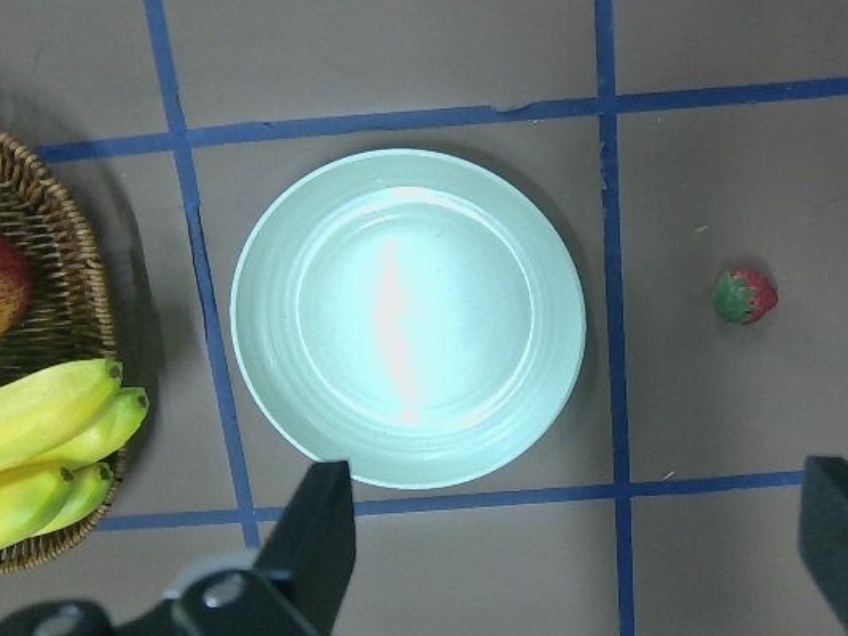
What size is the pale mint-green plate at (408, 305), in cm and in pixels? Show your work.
True span ≈ 19.8 cm
Edge pixels: (231, 318), (584, 318)
Span in the image = 584 − 231 = 353 px
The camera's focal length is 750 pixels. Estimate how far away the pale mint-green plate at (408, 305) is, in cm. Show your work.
Depth = focal length × true span / span in the image = 750 × 19.8 / 353 = 42.1 cm
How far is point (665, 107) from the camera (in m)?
0.411
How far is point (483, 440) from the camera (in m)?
0.444
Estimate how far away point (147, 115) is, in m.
0.412
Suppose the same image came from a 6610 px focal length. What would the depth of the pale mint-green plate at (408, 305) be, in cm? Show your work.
Depth = focal length × true span / span in the image = 6610 × 19.8 / 353 = 370.8 cm
